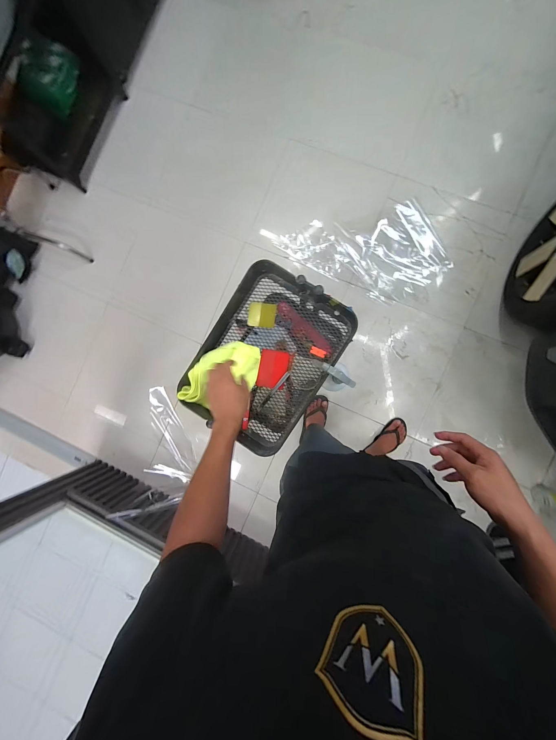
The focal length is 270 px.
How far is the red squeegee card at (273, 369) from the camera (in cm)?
73.7
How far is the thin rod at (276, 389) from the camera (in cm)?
73.5
